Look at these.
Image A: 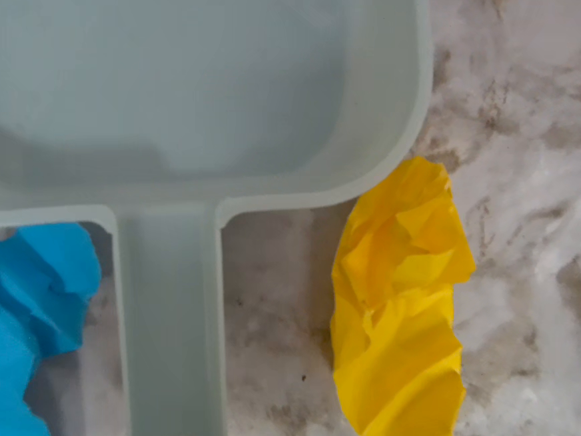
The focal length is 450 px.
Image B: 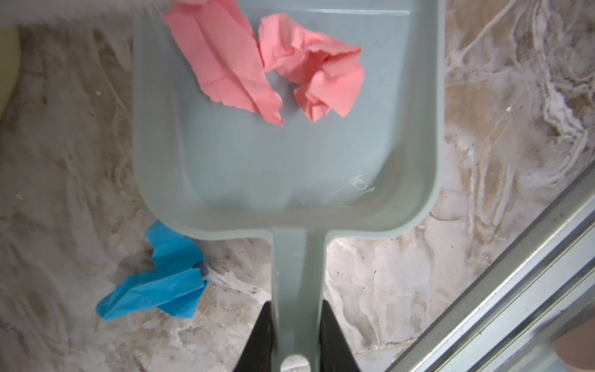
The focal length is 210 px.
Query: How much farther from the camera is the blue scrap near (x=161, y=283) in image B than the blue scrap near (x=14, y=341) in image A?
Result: 1.2 inches
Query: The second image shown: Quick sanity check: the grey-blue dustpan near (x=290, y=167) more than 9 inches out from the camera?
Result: no
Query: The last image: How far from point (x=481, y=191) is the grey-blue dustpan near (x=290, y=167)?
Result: 4.7 inches
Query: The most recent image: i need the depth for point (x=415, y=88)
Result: 4.0 inches
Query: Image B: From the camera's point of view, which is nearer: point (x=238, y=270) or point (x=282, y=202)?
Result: point (x=282, y=202)
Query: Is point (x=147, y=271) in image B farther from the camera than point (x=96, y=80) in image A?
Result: yes
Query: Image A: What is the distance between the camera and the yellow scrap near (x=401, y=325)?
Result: 5.1 inches
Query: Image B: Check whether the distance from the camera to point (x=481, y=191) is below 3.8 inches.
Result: no
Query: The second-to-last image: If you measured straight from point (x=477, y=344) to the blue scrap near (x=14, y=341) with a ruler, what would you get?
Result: 5.0 inches
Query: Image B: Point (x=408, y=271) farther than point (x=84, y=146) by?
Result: 1.1 inches
